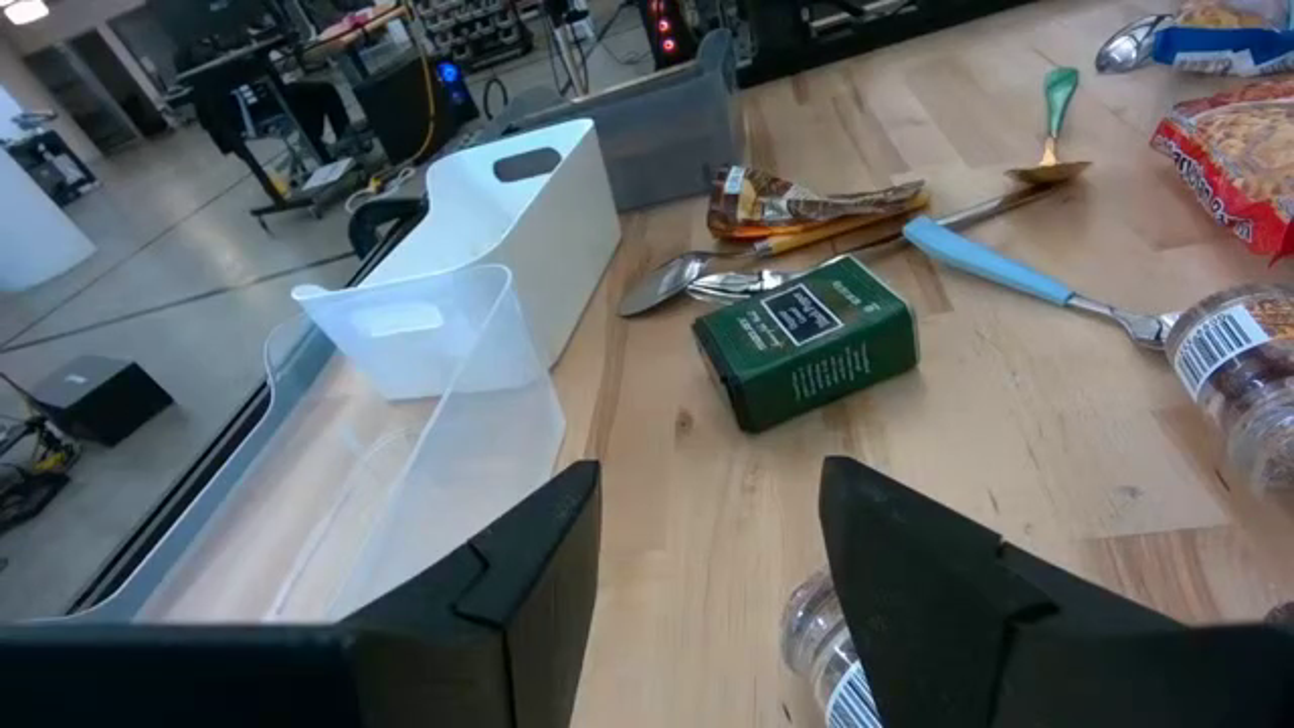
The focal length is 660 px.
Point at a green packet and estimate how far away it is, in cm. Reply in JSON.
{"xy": [815, 340], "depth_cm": 26.5}
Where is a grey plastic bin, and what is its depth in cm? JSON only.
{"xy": [668, 118], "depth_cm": 46.3}
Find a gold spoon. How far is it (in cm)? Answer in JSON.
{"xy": [1054, 170], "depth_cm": 34.1}
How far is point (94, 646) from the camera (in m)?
0.04
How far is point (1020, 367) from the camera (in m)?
0.26
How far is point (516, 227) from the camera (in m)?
0.33
